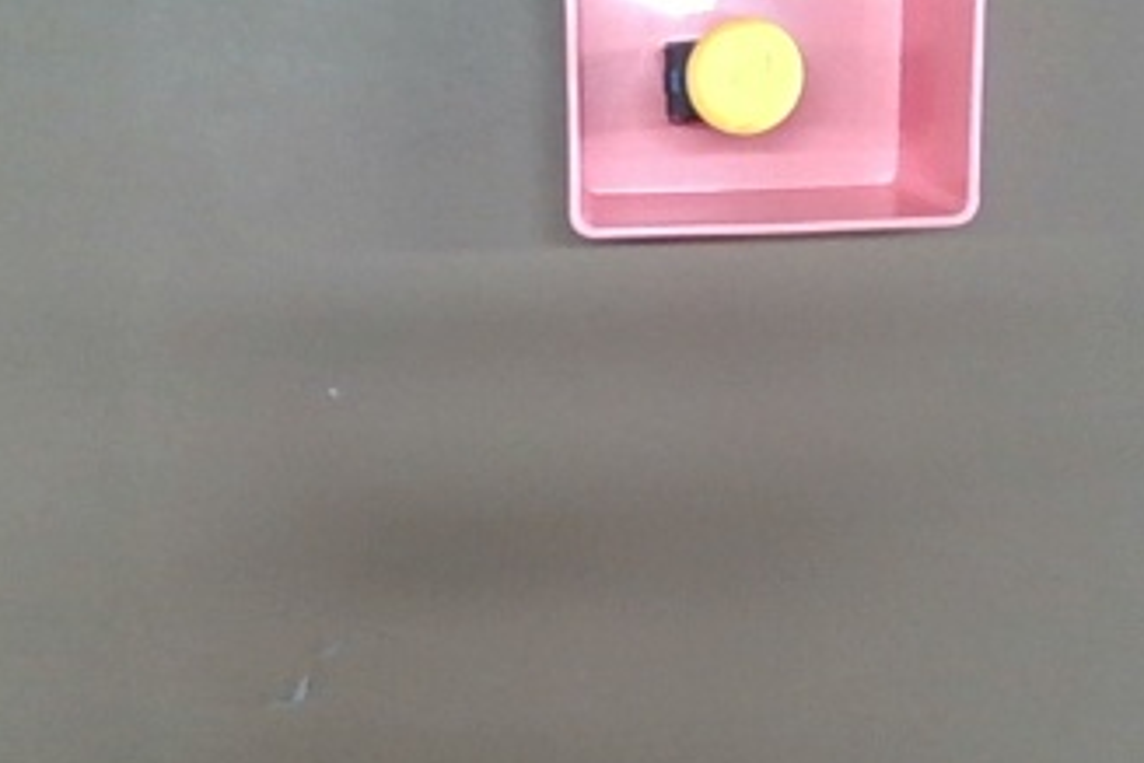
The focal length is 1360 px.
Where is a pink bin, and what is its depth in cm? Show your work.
Pixel: (949, 75)
Edge pixels: (568, 78), (981, 67)
Size in the image = √((981 - 568)² + (78 - 67)²) = 413 px
Actual size ≈ 15.5 cm
Distance from the camera = focal length · actual size / size in the image = 1360 · 15.5 / 413 = 51.0 cm
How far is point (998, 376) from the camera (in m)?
0.562
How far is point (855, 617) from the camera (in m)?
0.585
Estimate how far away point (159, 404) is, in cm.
56.7
